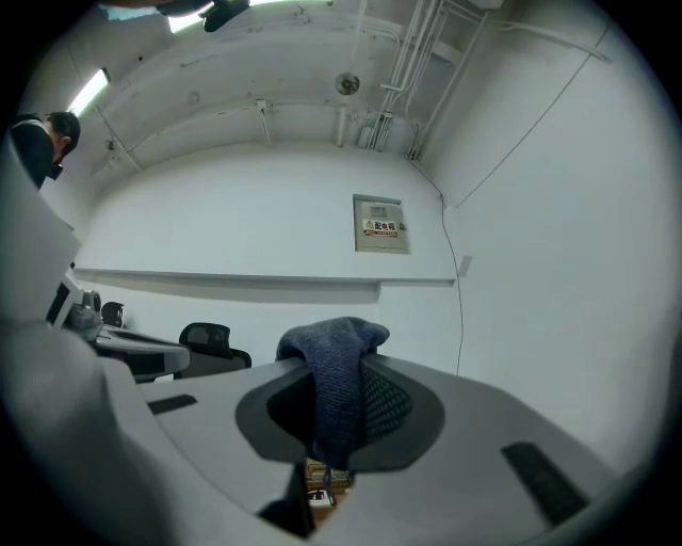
What's the straight distance from the spot at pixel [383, 155] over to the spot at pixel [484, 324]? Measure in millimeters. Just the number.
1974
From where this photo was taken, how far away is the spot at pixel [383, 155]? Measure in millimeters. Just the number.
1611
Okay, the spot at pixel [258, 166] versus the spot at pixel [352, 364]: which one's closer to the camera?
spot at pixel [352, 364]
Which object lies further away from the lens, the spot at pixel [484, 324] or the spot at pixel [309, 170]?
spot at pixel [309, 170]
What's the depth to the spot at pixel [428, 353]? Measure in millimeters. Just the number.
1041
please estimate depth for the spot at pixel [423, 275]
Measure in millimeters. Just the number.
1156
Based on this photo, what's the distance between the spot at pixel [258, 166] and the spot at pixel [428, 353]? Measure in millimeters. Just the number.
2209
